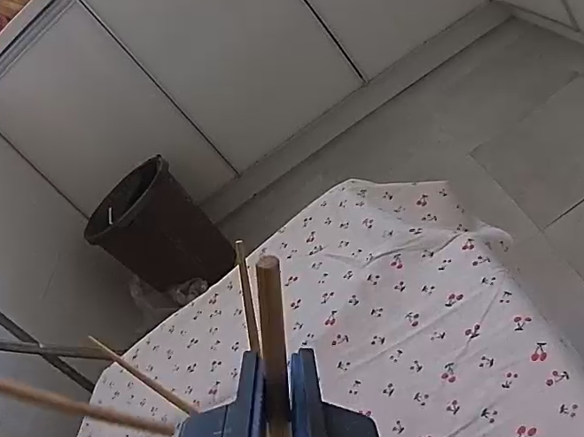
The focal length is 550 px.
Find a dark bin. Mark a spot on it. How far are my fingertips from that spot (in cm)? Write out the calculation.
Where the fingertips would meet: at (283, 386), depth ~ 12.9 cm
Dark bin: at (147, 224), depth ~ 114.5 cm
Ahead = object depth - fingertip depth = 114.5 - 12.9 = 101.6 cm
Right of the fingertips ~ -28.1 cm
Down from the fingertips ~ -6.2 cm
Distance = sqrt(ahead**2 + right**2 + down**2) = sqrt(101.6**2 + (-28.1)**2 + (-6.2)**2) = 105.6 cm
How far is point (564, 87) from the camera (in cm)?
96.9
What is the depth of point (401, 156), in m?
1.176
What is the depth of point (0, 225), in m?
1.104
